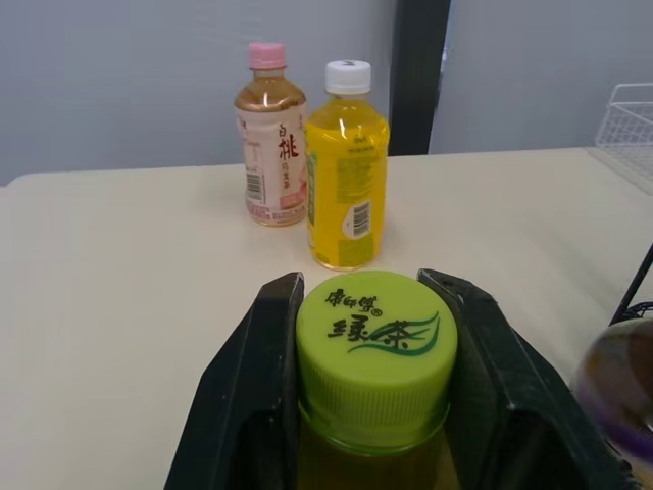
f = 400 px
Tell me which of the green-capped bottle at 378,336 and the white cap at 348,77 is more distant from the lens.
A) the white cap
B) the green-capped bottle
A) the white cap
check: width of the white cap at 348,77 < 13mm?
A) No
B) Yes
A) No
